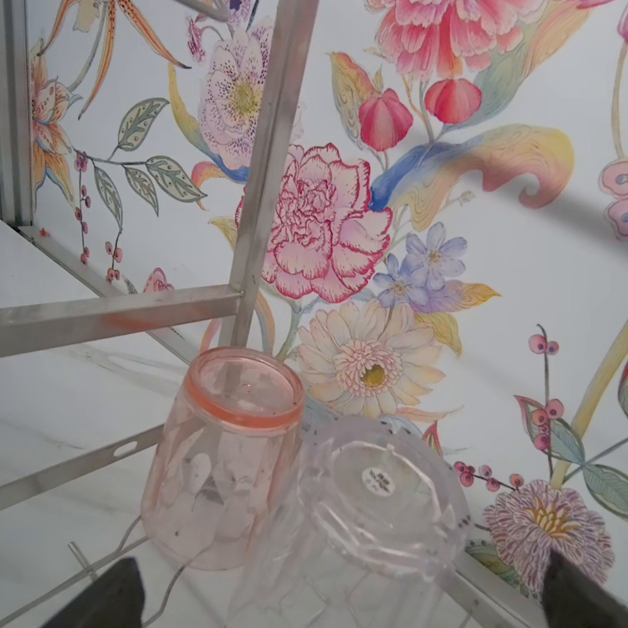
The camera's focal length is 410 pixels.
To stop the pink tumbler at column 226, row 450 from being pushed sideways into the small sticker at column 376, row 480, which side of the pink tumbler at column 226, row 450 should a stopper go on, right or left, as the camera sees it?
[A] right
[B] left
A
Once the image is turned upside down by a half-turn rotation, is the small sticker at column 376, row 480 on the right or left of the pink tumbler at column 226, row 450?
[A] right
[B] left
B
